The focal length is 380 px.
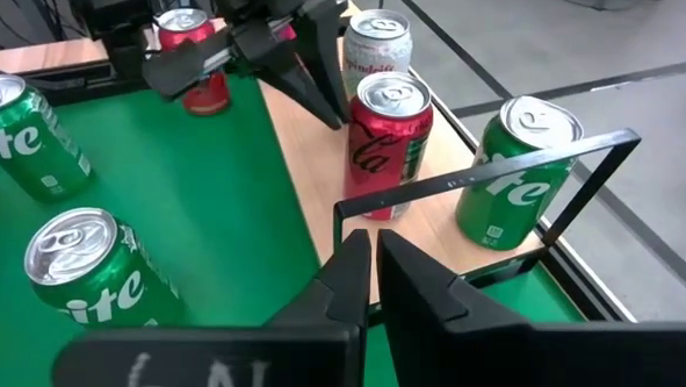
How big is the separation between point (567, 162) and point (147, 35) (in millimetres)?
534

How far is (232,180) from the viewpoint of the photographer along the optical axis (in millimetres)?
434

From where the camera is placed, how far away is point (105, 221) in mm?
250

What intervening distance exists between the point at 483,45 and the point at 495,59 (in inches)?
6.22

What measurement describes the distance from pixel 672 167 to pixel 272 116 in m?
1.92

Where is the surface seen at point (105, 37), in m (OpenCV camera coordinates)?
(-0.307, -0.201, 0.479)

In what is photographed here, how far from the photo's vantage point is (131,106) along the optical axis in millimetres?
514

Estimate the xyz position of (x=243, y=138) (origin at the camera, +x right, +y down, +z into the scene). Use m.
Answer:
(-0.126, -0.069, 0.477)

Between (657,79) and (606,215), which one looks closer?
(606,215)

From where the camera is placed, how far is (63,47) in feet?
1.99

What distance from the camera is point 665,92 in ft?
6.49

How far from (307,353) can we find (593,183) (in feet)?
0.97

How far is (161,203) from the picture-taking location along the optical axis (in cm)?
41.0

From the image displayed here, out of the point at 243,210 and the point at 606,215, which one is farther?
the point at 606,215

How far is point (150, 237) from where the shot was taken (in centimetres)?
38.3

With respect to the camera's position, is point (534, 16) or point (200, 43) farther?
point (534, 16)

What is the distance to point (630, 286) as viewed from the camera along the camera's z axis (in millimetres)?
1252

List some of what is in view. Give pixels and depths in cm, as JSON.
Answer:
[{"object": "red cola can", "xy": [389, 141], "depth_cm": 26.7}, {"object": "pale can", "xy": [378, 45], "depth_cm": 32.8}]
